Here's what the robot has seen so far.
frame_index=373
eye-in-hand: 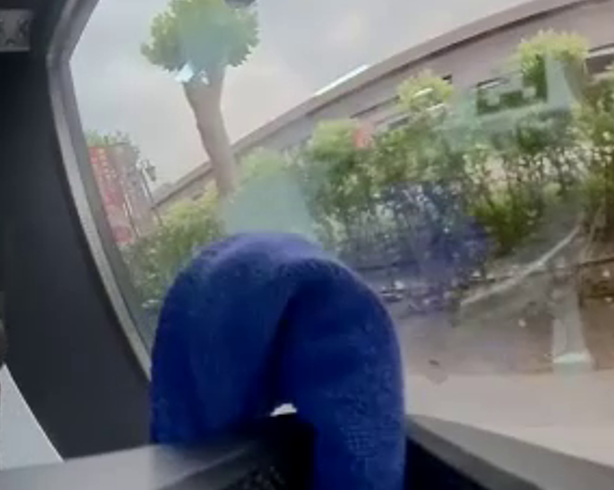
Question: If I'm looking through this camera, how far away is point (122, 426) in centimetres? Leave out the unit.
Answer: 30.9

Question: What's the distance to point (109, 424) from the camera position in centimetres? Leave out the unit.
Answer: 30.1

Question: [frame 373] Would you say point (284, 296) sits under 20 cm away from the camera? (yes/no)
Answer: Yes.

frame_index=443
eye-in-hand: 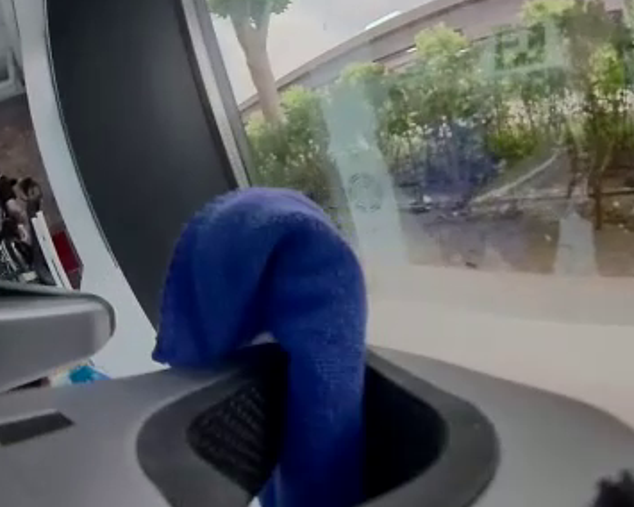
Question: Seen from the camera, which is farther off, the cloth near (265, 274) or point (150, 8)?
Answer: point (150, 8)

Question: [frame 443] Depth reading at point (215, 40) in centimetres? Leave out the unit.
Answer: 19.6

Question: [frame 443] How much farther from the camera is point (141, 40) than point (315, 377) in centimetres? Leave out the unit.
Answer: 7.9

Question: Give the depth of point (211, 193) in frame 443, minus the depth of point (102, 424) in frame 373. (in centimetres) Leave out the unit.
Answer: -6.9

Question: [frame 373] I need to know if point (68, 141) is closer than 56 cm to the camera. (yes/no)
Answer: Yes.

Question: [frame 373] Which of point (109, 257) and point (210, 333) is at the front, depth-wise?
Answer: point (210, 333)

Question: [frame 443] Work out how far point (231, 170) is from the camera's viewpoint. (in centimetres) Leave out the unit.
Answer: 23.1

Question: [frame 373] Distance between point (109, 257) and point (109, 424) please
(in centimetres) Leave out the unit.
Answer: 17.4

